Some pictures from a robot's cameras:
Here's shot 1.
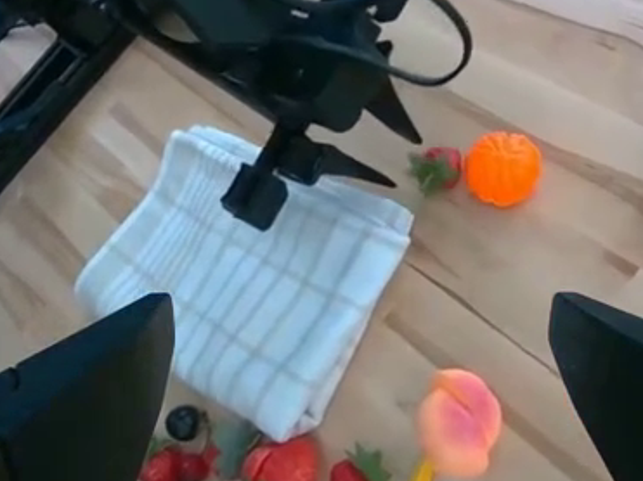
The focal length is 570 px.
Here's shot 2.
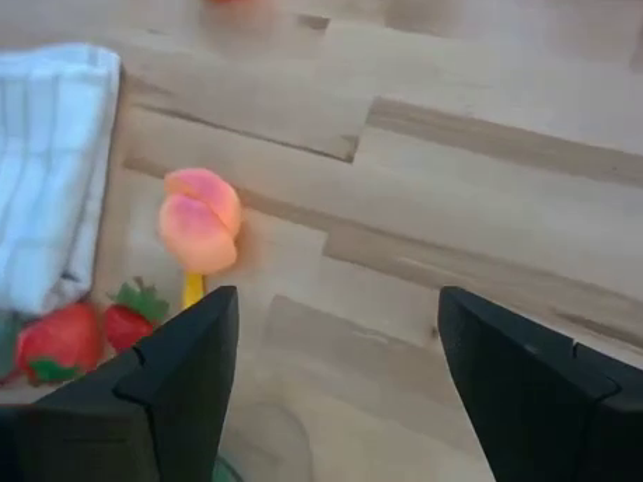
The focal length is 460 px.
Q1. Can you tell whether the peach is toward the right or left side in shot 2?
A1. left

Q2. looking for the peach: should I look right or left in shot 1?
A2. right

